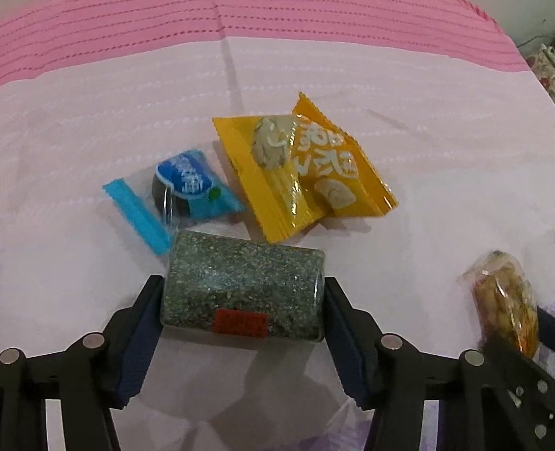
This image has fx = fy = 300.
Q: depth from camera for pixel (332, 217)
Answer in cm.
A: 14.8
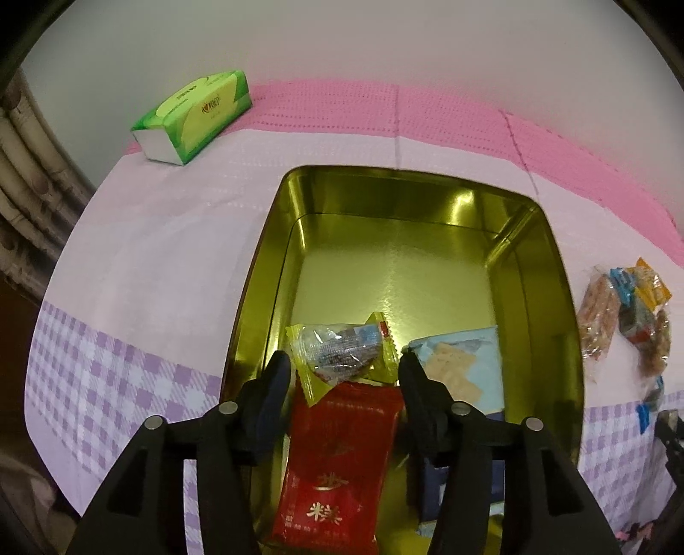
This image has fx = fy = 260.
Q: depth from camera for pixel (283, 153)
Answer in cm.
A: 22.0
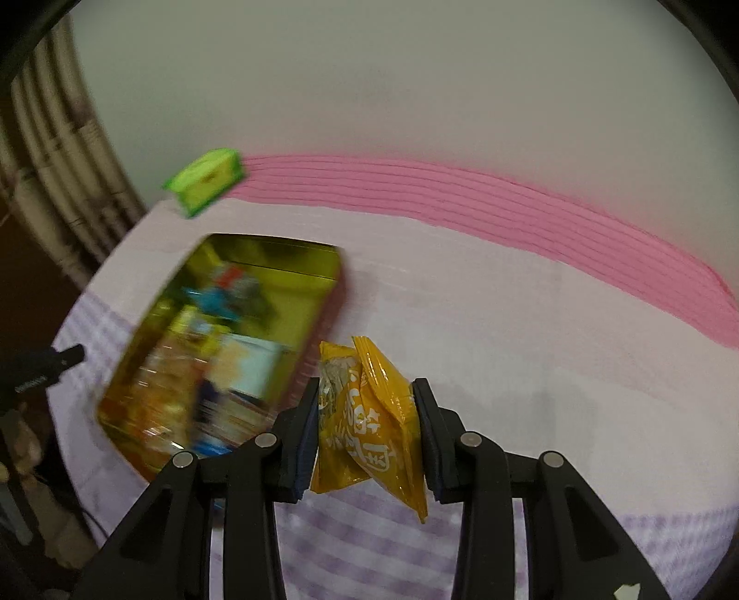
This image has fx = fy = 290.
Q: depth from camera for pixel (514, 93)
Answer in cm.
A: 24.2
